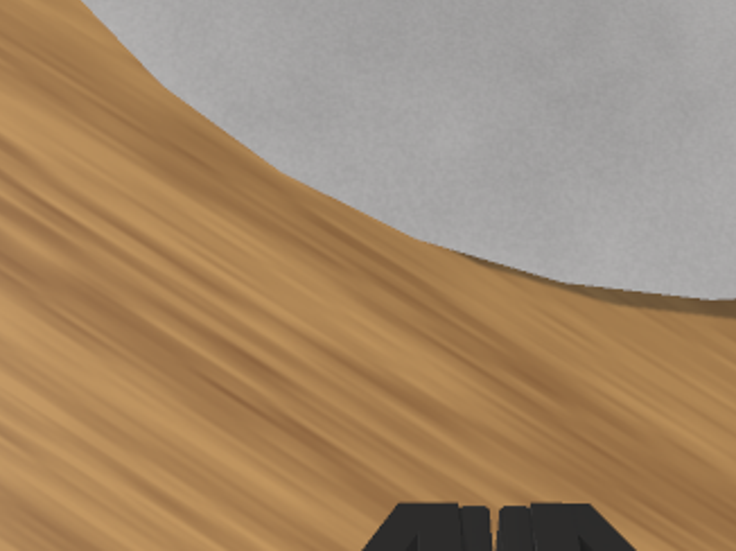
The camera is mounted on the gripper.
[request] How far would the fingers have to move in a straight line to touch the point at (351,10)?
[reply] About 3.9 in.
